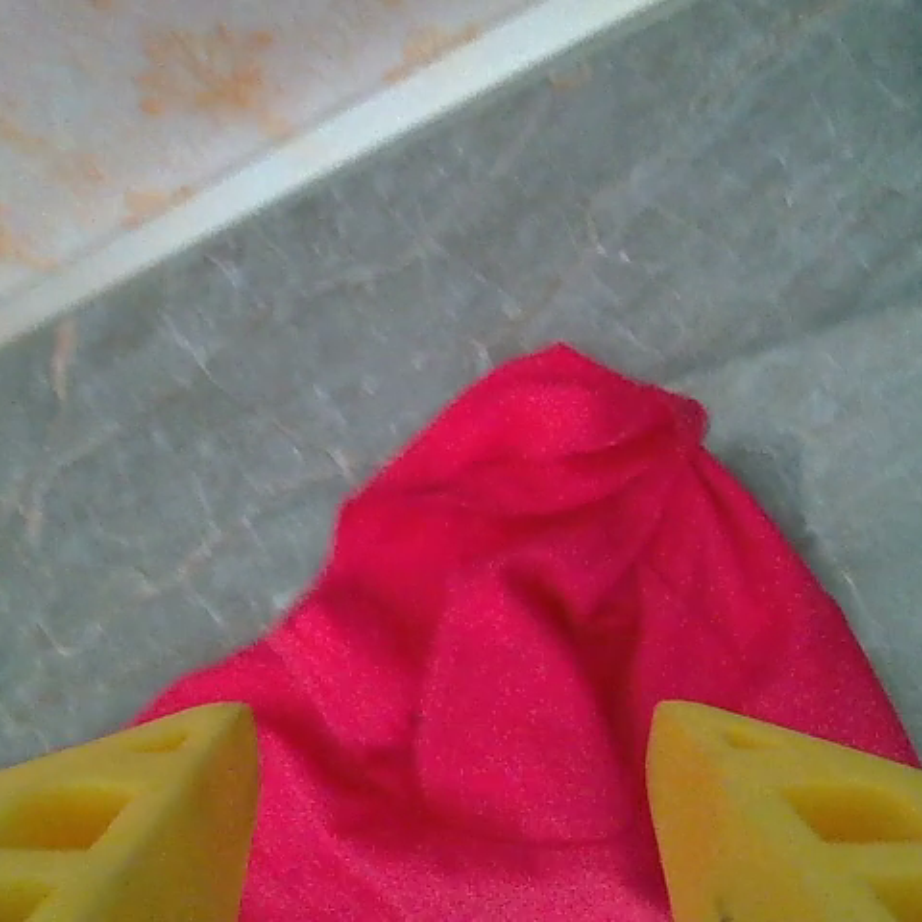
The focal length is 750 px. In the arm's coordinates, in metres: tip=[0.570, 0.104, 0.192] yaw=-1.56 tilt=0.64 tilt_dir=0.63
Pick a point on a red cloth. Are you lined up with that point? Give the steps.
Red cloth: pixel (554, 567)
Where the gripper would land, going straight down: (644, 592)
Error right in the image ≈ -0.025 m
Error up in the image ≈ 0.008 m
Image right, in the arm's axes = (cos(yaw), sin(yaw)) = (cos(-1.56), sin(-1.56)) = (0.011, -1.000)
Image up, in the arm's axes = (-sin(yaw), cos(yaw)) = (1.000, 0.011)
Move = error right × image right + error up × image up = -0.025 × (0.011, -1.000) + 0.008 × (1.000, 0.011) = (0.008, 0.025) m
New position = tip + move = (0.570, 0.104) + (0.008, 0.025) = (0.578, 0.129) m
Distance to move = √(0.008² + 0.025²) = 0.026 m
Lined up (within 0.02 m)? 0.026 ≥ 0.02, so no
